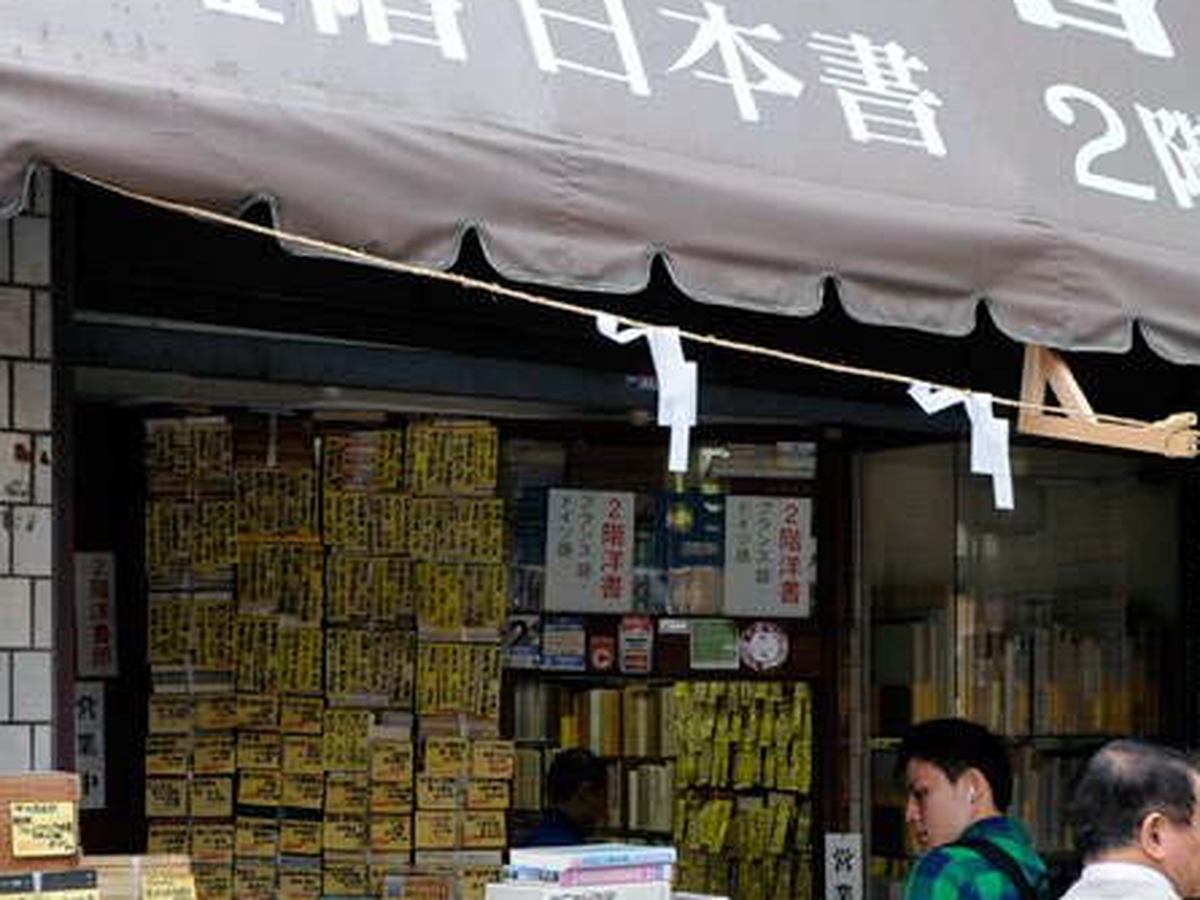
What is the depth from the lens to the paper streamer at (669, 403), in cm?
470.7
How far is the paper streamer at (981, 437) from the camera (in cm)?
528.1
